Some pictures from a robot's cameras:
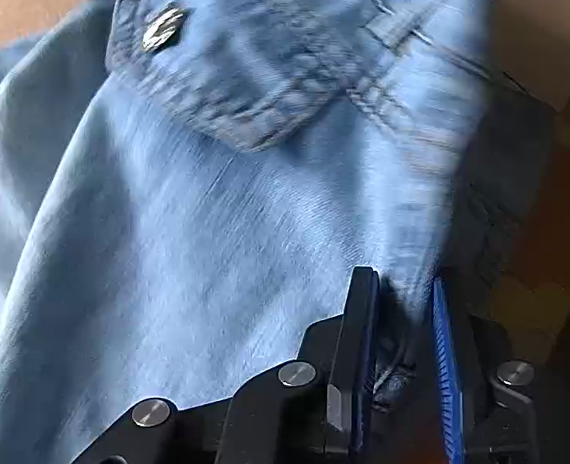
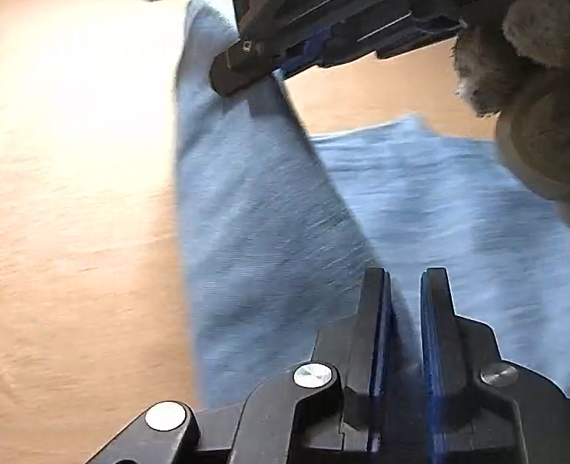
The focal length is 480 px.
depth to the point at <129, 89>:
33.5 centimeters
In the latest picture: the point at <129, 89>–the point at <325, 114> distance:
15.5 centimeters
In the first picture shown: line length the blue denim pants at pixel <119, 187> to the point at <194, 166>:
2.5 centimeters
